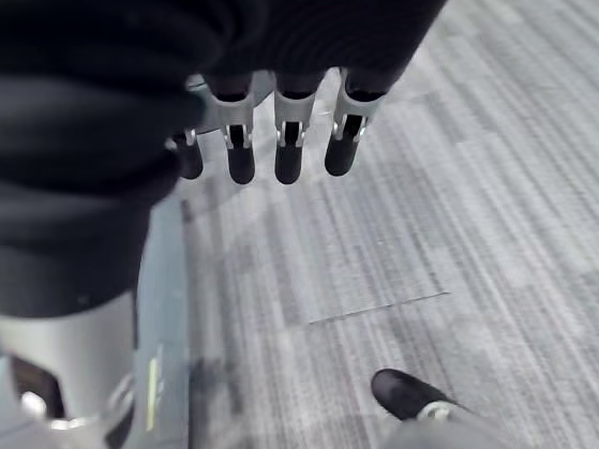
At what distance from the camera does the point at [425, 401] appear?
[a] 0.460m
[b] 0.211m
Answer:
[a] 0.460m
At what distance from the camera does the point at [375, 318] appear?
[a] 0.996m
[b] 0.544m
Answer:
[b] 0.544m
At what distance from the camera does the point at [328, 433] appear?
[a] 1.030m
[b] 2.231m
[c] 0.475m
Answer:
[c] 0.475m
At what distance from the camera does the point at [483, 344] appear?
[a] 0.255m
[b] 0.129m
[c] 0.503m
[d] 0.991m
Answer:
[c] 0.503m
At what distance from the camera does the point at [90, 356] appear?
[a] 0.036m
[b] 0.068m
Answer:
[b] 0.068m
At what distance from the camera does the point at [264, 58] appear?
[a] 0.130m
[b] 0.405m
[c] 0.074m
[d] 0.230m
Answer:
[c] 0.074m
What's the depth to the point at [510, 305]?
[a] 0.318m
[b] 0.524m
Answer:
[b] 0.524m
I'm wondering how far the point at [510, 305] is from the point at [90, 356].
[a] 1.479m
[b] 0.593m
[c] 0.937m
[d] 2.335m
Answer:
[b] 0.593m
